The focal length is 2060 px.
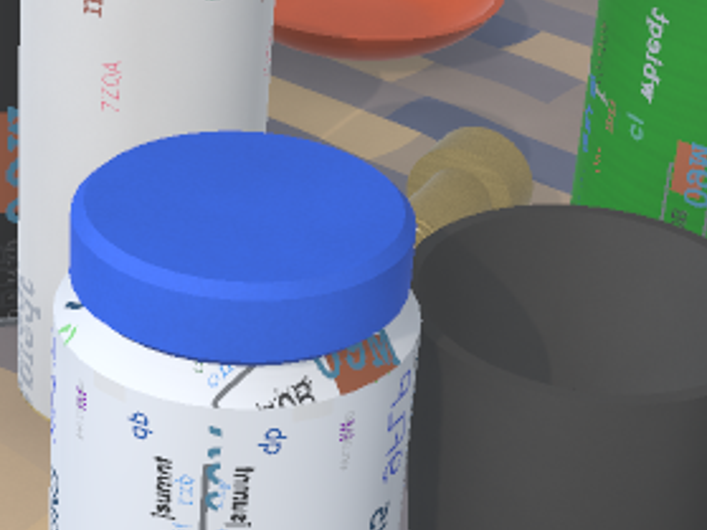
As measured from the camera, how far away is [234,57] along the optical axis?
43.5 cm

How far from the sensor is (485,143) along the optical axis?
557mm

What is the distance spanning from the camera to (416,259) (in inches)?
14.87

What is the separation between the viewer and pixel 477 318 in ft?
1.314

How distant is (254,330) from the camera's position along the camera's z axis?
319 millimetres

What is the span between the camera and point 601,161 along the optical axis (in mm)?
443

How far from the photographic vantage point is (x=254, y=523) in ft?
1.096
